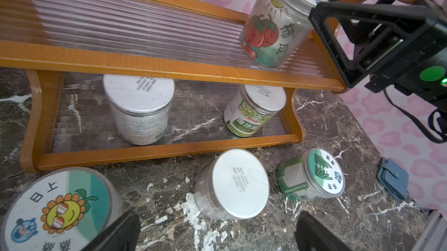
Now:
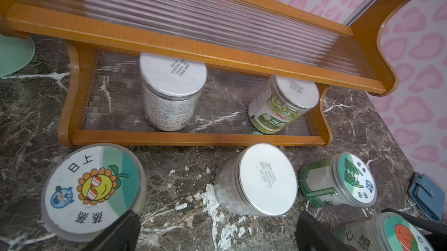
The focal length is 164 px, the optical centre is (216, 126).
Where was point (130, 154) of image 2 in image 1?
[99, 175]
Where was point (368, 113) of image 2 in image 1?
[338, 107]
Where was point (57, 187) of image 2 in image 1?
[19, 220]
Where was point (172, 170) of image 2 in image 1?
[150, 184]
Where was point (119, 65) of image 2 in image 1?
[88, 82]
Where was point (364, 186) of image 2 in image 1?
[333, 178]
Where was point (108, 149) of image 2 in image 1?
[74, 173]
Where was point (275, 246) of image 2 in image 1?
[258, 245]
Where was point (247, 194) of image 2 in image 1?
[220, 201]
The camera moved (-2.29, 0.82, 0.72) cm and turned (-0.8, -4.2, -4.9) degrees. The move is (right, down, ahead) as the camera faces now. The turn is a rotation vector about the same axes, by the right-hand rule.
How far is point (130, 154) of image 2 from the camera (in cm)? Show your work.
Match in image 1: (99, 175)
Lens distortion: small
Without the rotation = (99, 175) rotated by (0.8, 4.2, 4.9) degrees = (113, 161)
Disparity in x = 113 − 130 = -17 px
Pixels from centre = 113 − 216 = -103 px
Depth = (focal length × move right − pixels from centre × move ahead) / disparity = (164 × (-2.29) − (-103) × 0.72) / (-17) = (-375.56 − (-74.16)) / (-17) = -301.4 / (-17) = 17.7 cm
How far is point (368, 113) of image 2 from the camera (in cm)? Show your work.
Match in image 1: (338, 107)
Lens distortion: small
Without the rotation = (338, 107) rotated by (0.8, 4.2, 4.9) degrees = (359, 115)
Disparity in x = 359 − 368 = -9 px, too small to triangulate
Depth by eye ≈ 52.4 cm
